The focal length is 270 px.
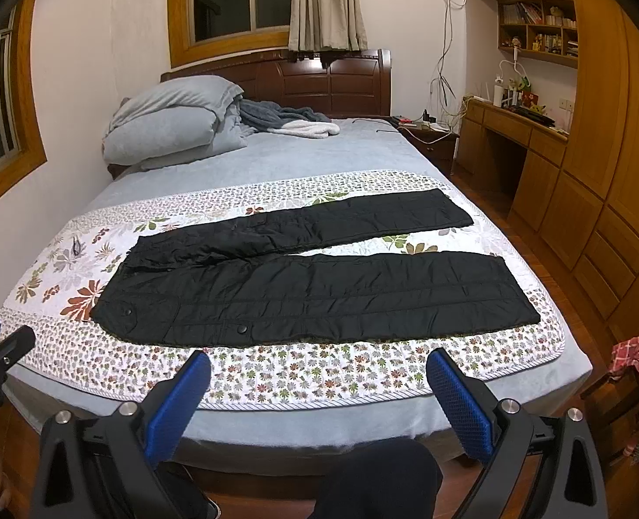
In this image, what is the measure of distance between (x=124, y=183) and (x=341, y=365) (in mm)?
1434

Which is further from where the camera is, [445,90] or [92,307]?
[445,90]

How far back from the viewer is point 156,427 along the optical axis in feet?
0.20

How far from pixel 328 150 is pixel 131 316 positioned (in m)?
1.09

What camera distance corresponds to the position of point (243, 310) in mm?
464

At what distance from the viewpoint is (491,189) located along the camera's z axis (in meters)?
2.01

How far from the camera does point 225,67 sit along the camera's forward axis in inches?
62.92

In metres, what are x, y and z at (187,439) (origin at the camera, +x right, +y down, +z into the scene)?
(-0.202, 0.271, 0.303)

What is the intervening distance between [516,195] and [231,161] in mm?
1811

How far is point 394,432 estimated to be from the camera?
1.020ft

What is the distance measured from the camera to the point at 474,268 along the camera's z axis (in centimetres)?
50.2

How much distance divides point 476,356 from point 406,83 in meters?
2.20

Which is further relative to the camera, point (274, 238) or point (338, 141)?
point (338, 141)

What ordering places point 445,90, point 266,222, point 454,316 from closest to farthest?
1. point 454,316
2. point 266,222
3. point 445,90

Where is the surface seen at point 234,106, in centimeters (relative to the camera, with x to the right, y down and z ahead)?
(-50.6, -93.3, 137.9)

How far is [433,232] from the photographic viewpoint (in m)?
0.63

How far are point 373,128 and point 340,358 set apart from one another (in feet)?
5.18

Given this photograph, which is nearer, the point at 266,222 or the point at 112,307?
the point at 112,307

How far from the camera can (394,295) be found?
0.47 meters

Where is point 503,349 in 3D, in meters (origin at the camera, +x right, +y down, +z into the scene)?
(0.317, 0.150, 0.363)

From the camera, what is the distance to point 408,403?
333 mm

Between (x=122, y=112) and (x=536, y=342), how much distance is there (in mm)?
1916

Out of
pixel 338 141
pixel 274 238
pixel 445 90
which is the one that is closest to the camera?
pixel 274 238
